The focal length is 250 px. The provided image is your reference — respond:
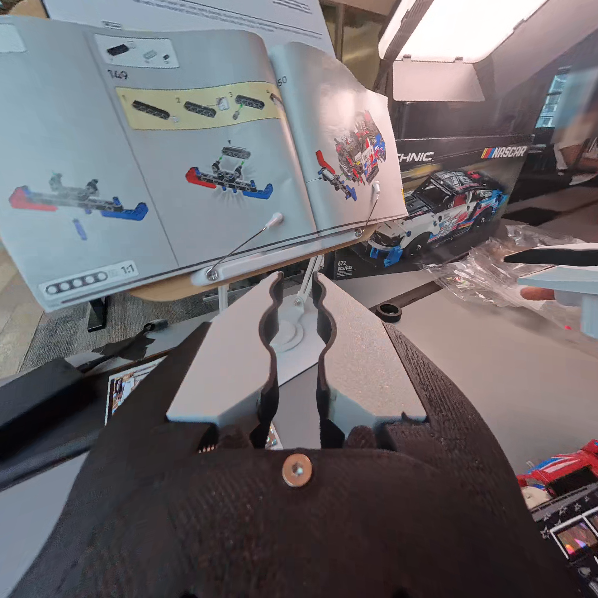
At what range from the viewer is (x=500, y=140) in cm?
46.2

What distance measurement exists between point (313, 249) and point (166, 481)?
25.3 cm

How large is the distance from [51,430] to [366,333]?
1.228 ft

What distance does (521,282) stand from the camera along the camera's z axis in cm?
20.8

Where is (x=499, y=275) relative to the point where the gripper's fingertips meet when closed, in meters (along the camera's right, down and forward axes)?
(0.378, -0.030, 0.319)

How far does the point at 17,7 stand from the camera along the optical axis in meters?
0.174

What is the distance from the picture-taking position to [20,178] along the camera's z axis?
17.1 cm

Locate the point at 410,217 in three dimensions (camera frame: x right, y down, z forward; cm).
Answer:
(22.6, -16.4, 50.5)

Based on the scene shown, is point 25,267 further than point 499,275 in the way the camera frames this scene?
No

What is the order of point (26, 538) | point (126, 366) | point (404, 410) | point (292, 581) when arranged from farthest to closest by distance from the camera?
point (126, 366) > point (26, 538) > point (404, 410) > point (292, 581)

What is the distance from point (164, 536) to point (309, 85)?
347 mm

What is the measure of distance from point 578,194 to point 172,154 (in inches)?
62.99

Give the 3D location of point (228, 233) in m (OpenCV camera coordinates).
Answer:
(-0.067, -0.062, 0.238)

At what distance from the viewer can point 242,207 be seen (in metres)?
0.246

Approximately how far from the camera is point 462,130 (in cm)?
45.4

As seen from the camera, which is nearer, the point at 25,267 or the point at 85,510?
the point at 85,510

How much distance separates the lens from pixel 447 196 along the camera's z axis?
49.8 centimetres

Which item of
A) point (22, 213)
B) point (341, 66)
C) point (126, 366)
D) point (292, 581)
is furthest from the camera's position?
point (126, 366)

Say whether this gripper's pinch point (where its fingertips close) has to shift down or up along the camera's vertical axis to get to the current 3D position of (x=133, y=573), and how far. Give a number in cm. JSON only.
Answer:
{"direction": "down", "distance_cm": 5.6}

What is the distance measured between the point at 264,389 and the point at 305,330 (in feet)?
1.110

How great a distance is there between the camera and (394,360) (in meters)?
0.080

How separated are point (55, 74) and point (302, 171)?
201 millimetres

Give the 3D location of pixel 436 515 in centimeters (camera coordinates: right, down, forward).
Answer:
(2.4, 3.8, 4.4)

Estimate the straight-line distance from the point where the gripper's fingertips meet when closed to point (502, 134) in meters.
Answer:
0.571

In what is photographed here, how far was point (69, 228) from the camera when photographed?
0.183 meters

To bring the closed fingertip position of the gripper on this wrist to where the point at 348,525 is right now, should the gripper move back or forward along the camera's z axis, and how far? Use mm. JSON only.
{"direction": "back", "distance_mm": 110}

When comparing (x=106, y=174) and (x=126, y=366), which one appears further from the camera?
(x=126, y=366)
